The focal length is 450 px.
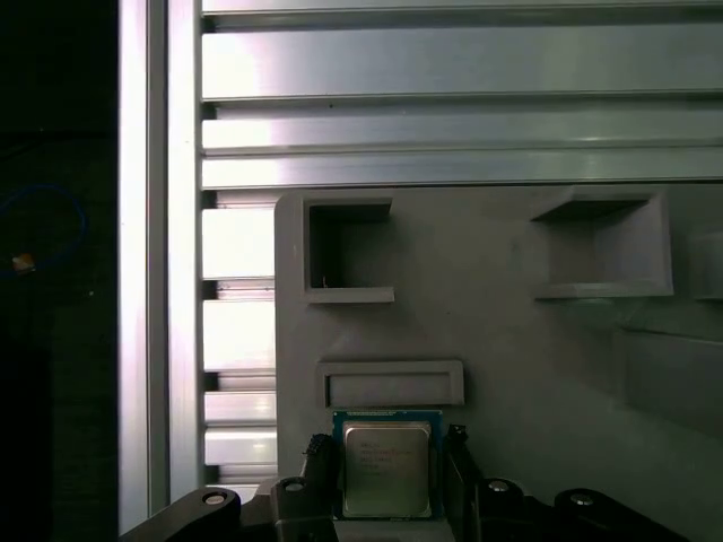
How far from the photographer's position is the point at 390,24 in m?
0.202

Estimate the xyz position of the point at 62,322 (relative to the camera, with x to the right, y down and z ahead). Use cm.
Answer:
(-70.8, 10.8, 105.5)

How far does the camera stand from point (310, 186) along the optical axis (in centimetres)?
19.9

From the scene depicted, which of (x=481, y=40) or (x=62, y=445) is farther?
(x=62, y=445)

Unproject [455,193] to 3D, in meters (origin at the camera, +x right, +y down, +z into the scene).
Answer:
(0.041, -0.036, 0.191)

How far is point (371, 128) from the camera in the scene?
200 millimetres

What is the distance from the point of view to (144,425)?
194mm

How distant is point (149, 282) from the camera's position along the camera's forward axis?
197 millimetres

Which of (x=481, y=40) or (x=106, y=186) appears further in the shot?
(x=106, y=186)

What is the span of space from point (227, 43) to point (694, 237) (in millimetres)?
221

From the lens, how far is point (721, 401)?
0.442 feet

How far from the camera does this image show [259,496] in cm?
12.0

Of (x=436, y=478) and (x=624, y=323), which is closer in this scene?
(x=436, y=478)

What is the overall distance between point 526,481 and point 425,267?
9.9 centimetres

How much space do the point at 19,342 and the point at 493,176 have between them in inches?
48.60

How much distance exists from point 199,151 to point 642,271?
185 millimetres

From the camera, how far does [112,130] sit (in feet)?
3.514
